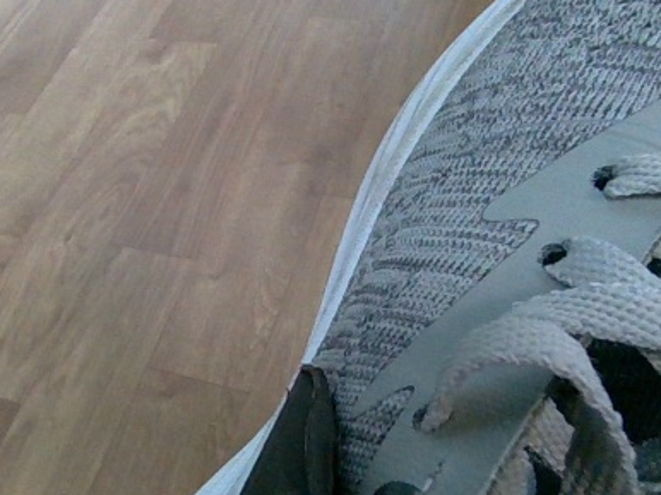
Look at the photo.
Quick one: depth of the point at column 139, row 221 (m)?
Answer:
0.742 m
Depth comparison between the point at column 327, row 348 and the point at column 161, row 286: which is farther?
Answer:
the point at column 161, row 286
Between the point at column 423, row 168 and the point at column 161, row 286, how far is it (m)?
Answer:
0.609 m
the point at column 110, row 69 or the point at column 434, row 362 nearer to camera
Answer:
the point at column 434, row 362
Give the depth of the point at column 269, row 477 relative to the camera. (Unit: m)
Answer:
0.068 m
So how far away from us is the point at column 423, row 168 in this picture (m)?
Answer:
0.111 m
